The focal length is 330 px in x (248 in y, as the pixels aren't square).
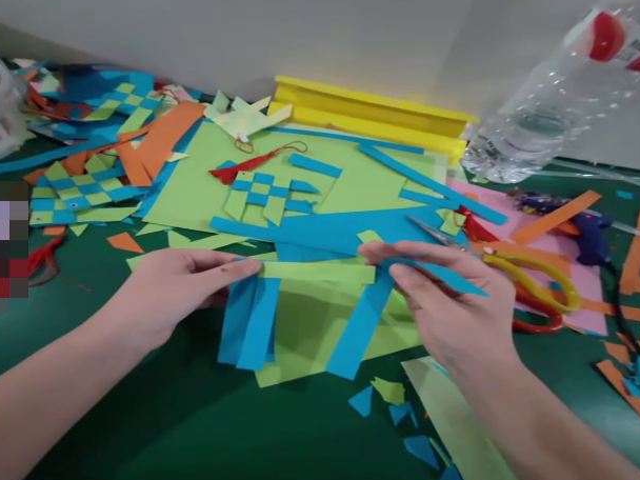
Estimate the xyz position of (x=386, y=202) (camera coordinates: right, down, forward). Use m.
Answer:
(0.073, -0.053, 0.393)

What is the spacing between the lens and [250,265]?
240 mm

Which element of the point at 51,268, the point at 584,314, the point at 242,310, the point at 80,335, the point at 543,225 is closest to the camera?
the point at 80,335

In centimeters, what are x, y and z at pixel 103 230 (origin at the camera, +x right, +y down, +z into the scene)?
(-20.7, -1.1, 29.9)

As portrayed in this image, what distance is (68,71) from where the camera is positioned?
17.07 inches

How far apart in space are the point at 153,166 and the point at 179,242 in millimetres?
132

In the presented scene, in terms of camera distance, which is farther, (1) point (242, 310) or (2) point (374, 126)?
(2) point (374, 126)

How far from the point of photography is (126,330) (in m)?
0.18

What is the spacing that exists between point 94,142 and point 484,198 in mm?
467

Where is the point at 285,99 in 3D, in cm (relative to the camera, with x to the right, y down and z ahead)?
(-4.7, -23.8, 46.0)

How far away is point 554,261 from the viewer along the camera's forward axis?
388mm

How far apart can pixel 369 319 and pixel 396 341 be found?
7.9cm

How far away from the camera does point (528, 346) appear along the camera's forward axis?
1.020 feet

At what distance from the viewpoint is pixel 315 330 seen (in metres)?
0.27

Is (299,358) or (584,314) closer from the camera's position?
(299,358)

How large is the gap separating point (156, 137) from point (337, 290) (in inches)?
12.43

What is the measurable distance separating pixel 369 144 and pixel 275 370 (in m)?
0.36

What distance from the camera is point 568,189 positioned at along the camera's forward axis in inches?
19.94

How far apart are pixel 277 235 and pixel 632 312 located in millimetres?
377

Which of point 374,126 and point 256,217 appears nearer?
point 256,217

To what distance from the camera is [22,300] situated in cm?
24.9

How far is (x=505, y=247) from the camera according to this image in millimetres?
387

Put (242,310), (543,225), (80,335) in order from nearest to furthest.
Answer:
(80,335)
(242,310)
(543,225)
